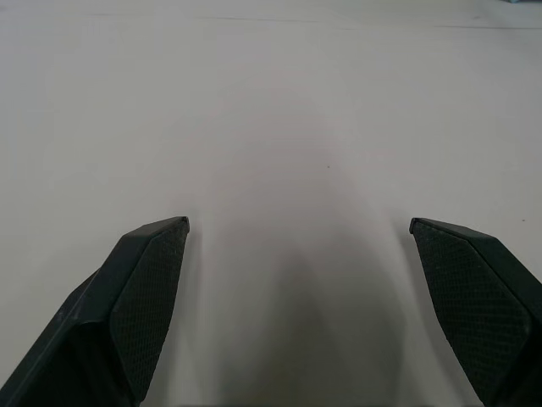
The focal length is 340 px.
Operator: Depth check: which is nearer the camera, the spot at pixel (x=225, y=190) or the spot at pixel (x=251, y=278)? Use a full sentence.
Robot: In this photo, of the spot at pixel (x=225, y=190) and the spot at pixel (x=251, y=278), the one closer to the camera is the spot at pixel (x=251, y=278).
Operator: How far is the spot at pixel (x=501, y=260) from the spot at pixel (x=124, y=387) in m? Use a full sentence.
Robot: Taking depth into account, the spot at pixel (x=501, y=260) and the spot at pixel (x=124, y=387) are 0.078 meters apart.
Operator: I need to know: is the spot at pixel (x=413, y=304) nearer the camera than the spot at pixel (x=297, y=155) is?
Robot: Yep
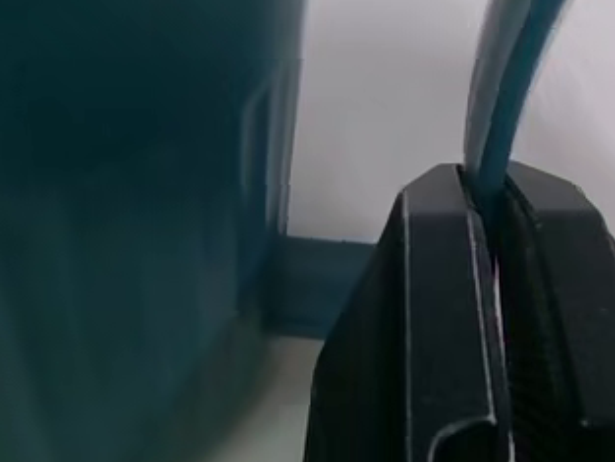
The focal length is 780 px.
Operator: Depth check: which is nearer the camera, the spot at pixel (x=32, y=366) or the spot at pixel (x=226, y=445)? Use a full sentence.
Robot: In this photo, of the spot at pixel (x=32, y=366) and the spot at pixel (x=226, y=445), the one closer to the camera is the spot at pixel (x=32, y=366).
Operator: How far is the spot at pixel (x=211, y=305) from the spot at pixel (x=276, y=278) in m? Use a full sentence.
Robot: Taking depth into account, the spot at pixel (x=211, y=305) and the spot at pixel (x=276, y=278) are 0.013 meters apart.
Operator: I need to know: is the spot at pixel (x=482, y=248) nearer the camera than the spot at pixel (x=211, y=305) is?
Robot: Yep
